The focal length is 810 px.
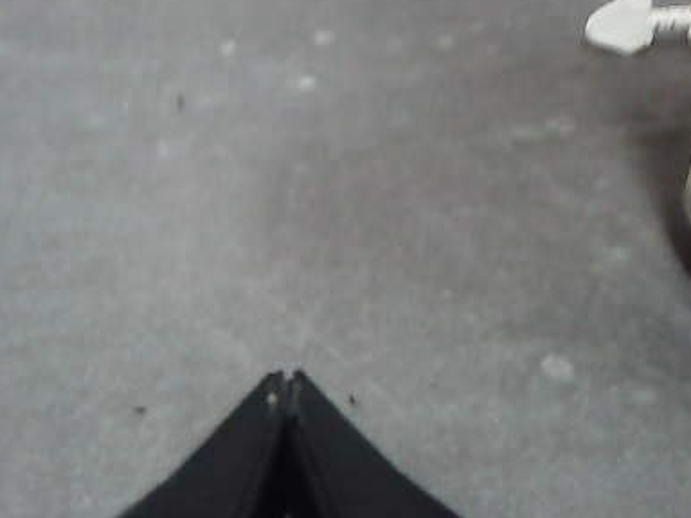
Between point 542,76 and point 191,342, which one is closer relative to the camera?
point 191,342

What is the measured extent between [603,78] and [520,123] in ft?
0.248

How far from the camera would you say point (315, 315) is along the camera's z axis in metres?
0.317

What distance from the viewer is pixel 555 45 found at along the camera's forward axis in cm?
51.9

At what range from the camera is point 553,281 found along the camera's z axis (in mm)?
330

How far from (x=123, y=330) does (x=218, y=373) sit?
0.047m

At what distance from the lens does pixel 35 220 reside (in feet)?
1.247

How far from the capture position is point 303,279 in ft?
1.100

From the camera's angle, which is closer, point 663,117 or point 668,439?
point 668,439

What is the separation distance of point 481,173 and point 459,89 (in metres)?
0.098

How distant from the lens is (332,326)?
0.312 m

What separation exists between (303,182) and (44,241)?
0.411ft

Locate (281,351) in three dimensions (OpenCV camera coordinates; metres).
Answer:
(-0.024, 0.034, 0.301)

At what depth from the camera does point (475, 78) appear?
0.488m

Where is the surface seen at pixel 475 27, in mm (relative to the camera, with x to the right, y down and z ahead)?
(87, -155, 552)

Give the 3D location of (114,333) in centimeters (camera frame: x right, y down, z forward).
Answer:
(-9.0, 2.9, 31.2)

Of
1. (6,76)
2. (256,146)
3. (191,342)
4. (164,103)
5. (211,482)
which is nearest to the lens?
(211,482)

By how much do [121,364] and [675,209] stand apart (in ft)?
0.798

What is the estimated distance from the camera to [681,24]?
0.495 m

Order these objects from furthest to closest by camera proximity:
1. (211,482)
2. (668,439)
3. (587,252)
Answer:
(587,252)
(668,439)
(211,482)

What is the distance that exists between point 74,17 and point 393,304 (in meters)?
0.425

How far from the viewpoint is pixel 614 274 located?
0.332m

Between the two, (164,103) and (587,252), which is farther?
(164,103)
